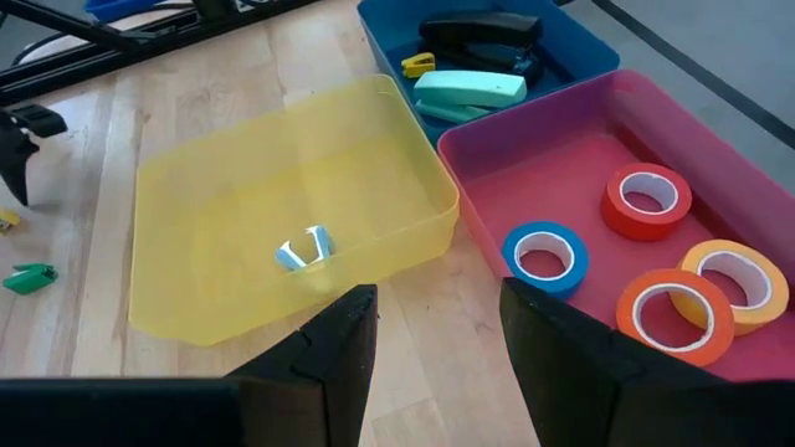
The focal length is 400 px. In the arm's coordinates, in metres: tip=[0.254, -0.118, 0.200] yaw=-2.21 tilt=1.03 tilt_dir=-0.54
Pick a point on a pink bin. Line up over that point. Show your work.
Pink bin: pixel (545, 186)
Where the gripper would land: (463, 439)
Error right in the image: about 0.094 m
Error up in the image: about 0.201 m
Image right, in the arm's axes = (cos(yaw), sin(yaw)) = (cos(-2.21), sin(-2.21)) = (-0.597, -0.803)
Image up, in the arm's axes = (-sin(yaw), cos(yaw)) = (0.803, -0.597)
Move = error right * image right + error up * image up = 0.094 * (-0.597, -0.803) + 0.201 * (0.803, -0.597) = (0.105, -0.195) m
Target = tip + move = (0.254, -0.118) + (0.105, -0.195) = (0.359, -0.313) m
Length of the move = sqrt(0.105^2 + (-0.195)^2) = 0.221 m
Lined up already (within 0.02 m)? 0.221 >= 0.02, so no
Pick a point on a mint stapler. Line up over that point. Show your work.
Mint stapler: pixel (470, 86)
Where the gripper would land: (463, 439)
Error right in the image: about 0.037 m
Error up in the image: about 0.289 m
Image right, in the arm's axes = (cos(yaw), sin(yaw)) = (cos(-2.21), sin(-2.21)) = (-0.597, -0.803)
Image up, in the arm's axes = (-sin(yaw), cos(yaw)) = (0.803, -0.597)
Move = error right * image right + error up * image up = 0.037 * (-0.597, -0.803) + 0.289 * (0.803, -0.597) = (0.210, -0.202) m
Target = tip + move = (0.254, -0.118) + (0.210, -0.202) = (0.464, -0.320) m
Length of the move = sqrt(0.210^2 + (-0.202)^2) = 0.291 m
Lined up already (within 0.02 m)? 0.291 >= 0.02, so no
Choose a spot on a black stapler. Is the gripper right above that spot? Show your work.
Black stapler: pixel (478, 36)
Where the gripper would land: (463, 439)
Error right in the image: about 0.056 m
Error up in the image: about 0.379 m
Image right, in the arm's axes = (cos(yaw), sin(yaw)) = (cos(-2.21), sin(-2.21)) = (-0.597, -0.803)
Image up, in the arm's axes = (-sin(yaw), cos(yaw)) = (0.803, -0.597)
Move = error right * image right + error up * image up = 0.056 * (-0.597, -0.803) + 0.379 * (0.803, -0.597) = (0.271, -0.271) m
Target = tip + move = (0.254, -0.118) + (0.271, -0.271) = (0.525, -0.389) m
Length of the move = sqrt(0.271^2 + (-0.271)^2) = 0.383 m
Lined up (within 0.02 m)? 0.383 >= 0.02, so no
